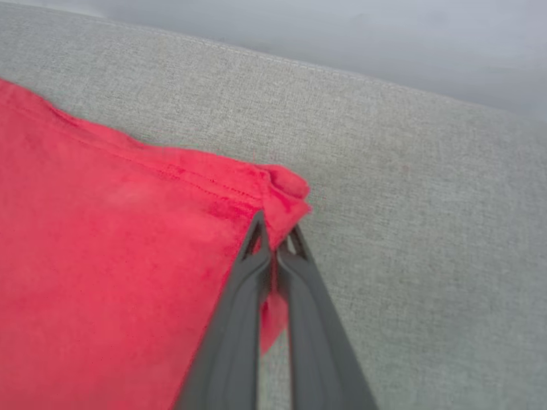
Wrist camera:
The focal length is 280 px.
Along the camera's viewing axis, the spot at pixel (3, 143) is 19.9 centimetres out.
The spot at pixel (433, 214) has a depth from the camera of 19.8 centimetres.
The spot at pixel (434, 60) and the spot at pixel (410, 313) differ in depth, and the closer of them is the spot at pixel (410, 313).
The spot at pixel (527, 314) and the spot at pixel (410, 313) sit about 8.5 centimetres from each other.
Looking at the spot at pixel (114, 259) and the spot at pixel (40, 128), the camera sits closer to the spot at pixel (114, 259).
From the lens, the spot at pixel (527, 314) is about 18.3 centimetres away.
distance from the spot at pixel (433, 214) to the spot at pixel (114, 259) is roughly 22.0 centimetres
